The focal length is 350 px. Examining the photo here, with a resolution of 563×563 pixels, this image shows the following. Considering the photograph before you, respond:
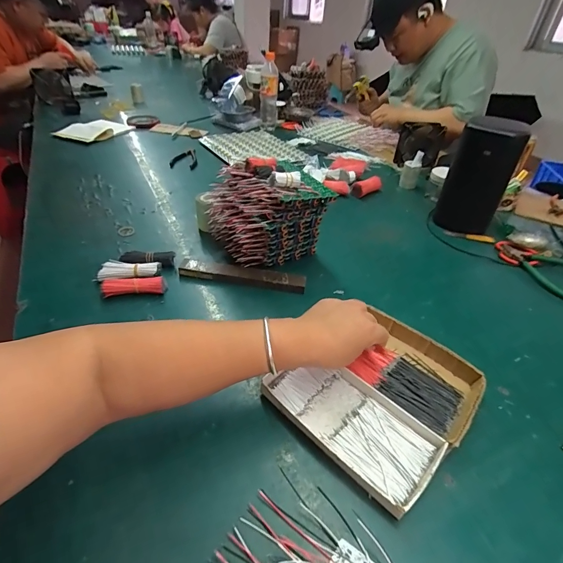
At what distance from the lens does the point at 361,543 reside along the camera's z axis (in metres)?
0.297

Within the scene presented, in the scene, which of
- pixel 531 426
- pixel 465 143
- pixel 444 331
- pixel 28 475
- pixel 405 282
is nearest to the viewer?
pixel 28 475

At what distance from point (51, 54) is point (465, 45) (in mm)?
1968

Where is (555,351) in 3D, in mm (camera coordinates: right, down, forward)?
(384, 98, 489)

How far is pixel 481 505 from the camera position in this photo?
328 mm

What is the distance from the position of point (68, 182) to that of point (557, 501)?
1.009 m

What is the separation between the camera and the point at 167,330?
1.015 ft

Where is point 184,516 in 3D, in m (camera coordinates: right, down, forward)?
(-0.085, 0.206, 0.307)

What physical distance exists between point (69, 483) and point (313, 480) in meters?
0.227

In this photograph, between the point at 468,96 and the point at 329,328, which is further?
the point at 468,96

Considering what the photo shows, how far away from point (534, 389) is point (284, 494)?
0.339 meters

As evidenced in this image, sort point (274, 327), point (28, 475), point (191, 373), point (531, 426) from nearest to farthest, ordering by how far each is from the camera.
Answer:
point (28, 475) → point (191, 373) → point (274, 327) → point (531, 426)

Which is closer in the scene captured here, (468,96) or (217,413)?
(217,413)

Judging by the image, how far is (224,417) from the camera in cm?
38.6

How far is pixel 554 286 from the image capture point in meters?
0.600

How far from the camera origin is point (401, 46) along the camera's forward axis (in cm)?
111.0

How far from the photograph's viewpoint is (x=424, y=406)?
0.397 meters

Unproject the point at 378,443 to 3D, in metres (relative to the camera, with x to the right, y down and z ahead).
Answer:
(0.100, 0.168, 0.360)

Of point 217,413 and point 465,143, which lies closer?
point 217,413

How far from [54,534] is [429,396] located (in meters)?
0.387

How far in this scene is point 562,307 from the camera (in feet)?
1.839

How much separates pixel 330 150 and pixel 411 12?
0.466 m

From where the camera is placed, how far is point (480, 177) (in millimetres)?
664
